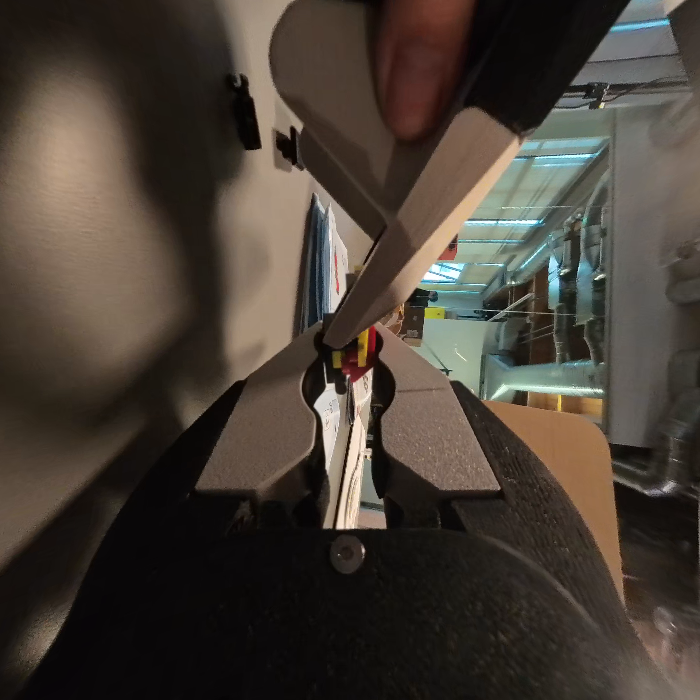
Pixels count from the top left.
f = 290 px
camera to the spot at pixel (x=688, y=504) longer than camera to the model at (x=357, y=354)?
yes
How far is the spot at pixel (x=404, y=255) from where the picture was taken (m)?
0.072 m
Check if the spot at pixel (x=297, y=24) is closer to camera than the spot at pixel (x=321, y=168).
yes
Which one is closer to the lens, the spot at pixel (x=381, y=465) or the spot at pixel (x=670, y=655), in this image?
the spot at pixel (x=381, y=465)
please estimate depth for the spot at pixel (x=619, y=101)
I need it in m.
2.473 m
